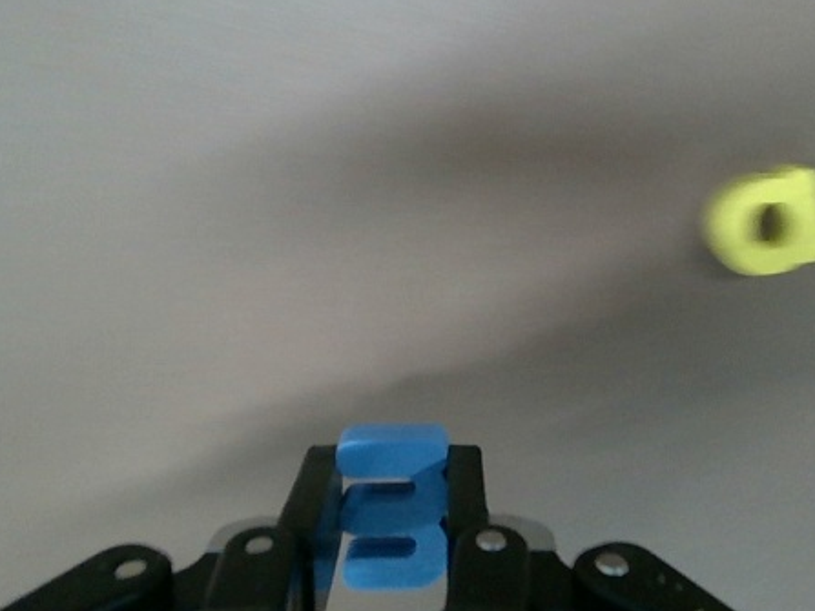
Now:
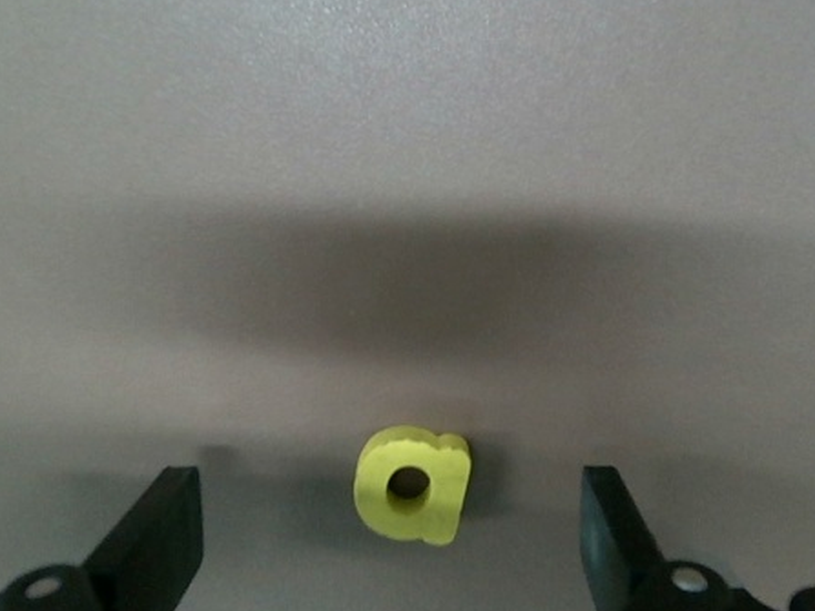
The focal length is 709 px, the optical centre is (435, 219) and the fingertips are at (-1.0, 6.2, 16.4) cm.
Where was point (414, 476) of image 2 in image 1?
[771, 210]
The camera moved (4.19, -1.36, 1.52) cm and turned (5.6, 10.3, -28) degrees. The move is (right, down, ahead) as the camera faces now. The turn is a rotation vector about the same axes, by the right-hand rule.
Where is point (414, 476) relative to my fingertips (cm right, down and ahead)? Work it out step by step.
Same point in image 1: (771, 210)
Lens distortion: small
With the camera's turn undone = (771, 210) rotated by (-5.6, -10.3, 28) degrees = (585, 397)
Parallax in x = 585 − 414 = 171 px
Pixels from centre = 585 − 435 = 150 px
Depth = (focal length × move right − pixels from centre × move ahead) ÷ parallax = (709 × 4.19 − 150 × 1.52) ÷ 171 = (2970.71 − 228) ÷ 171 = 2742.71 ÷ 171 = 16.0 cm
Right of the camera = (x − centre x) × depth ÷ focal length = (414 − 435) × 16.0 ÷ 709 = -0.5 cm
Down from the camera = (y − centre y) × depth ÷ focal length = (476 − 219) × 16.0 ÷ 709 = 5.8 cm
Offset = (right, down, depth) − fingertips = (-0.5, 5.8, 16.0) − (-1.0, 6.2, 16.4) = (0.5, -0.4, -0.4) cm
Between the fingers? yes
